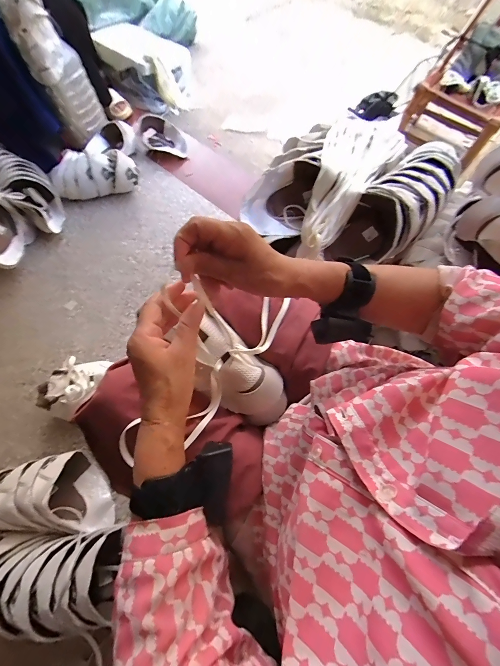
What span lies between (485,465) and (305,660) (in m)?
0.177

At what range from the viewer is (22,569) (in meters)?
0.554

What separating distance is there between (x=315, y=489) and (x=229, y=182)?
128.9 centimetres

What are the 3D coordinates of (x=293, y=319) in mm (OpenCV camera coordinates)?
(66, -20, 435)

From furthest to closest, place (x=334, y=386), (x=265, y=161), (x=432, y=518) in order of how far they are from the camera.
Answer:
(x=265, y=161)
(x=334, y=386)
(x=432, y=518)

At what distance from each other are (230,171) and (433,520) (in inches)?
52.55

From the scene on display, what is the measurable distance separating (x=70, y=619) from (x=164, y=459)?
0.527 metres

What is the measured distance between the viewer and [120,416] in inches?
14.73

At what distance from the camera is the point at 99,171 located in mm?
1036

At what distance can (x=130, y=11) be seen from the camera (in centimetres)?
150.7

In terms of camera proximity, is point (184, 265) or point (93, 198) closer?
point (184, 265)

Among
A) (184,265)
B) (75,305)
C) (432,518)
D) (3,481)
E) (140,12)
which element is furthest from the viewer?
(140,12)

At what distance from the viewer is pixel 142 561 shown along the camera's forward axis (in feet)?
0.733

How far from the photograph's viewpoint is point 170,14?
156.1 centimetres

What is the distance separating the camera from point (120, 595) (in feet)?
0.720

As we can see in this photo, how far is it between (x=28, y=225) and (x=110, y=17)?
56.09 inches

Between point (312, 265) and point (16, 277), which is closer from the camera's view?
point (312, 265)

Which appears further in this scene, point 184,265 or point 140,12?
point 140,12

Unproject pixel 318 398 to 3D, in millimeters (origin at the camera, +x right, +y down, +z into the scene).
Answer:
(88, 85, 366)

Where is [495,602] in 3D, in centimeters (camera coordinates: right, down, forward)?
(12.0, 13.1, 13.8)

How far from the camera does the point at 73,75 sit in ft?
3.287

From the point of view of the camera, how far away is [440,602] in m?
0.150

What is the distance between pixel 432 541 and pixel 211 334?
1.024 feet
